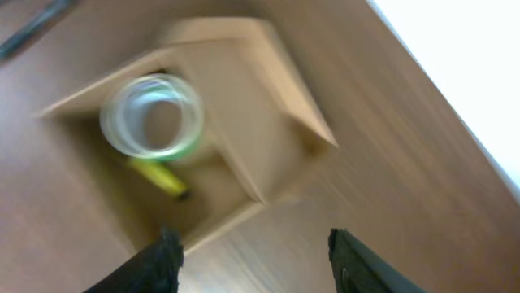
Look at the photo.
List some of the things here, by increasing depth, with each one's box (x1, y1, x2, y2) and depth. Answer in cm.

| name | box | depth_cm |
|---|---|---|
| yellow marker | [128, 158, 189, 199] | 35.7 |
| cardboard box | [41, 18, 336, 253] | 37.7 |

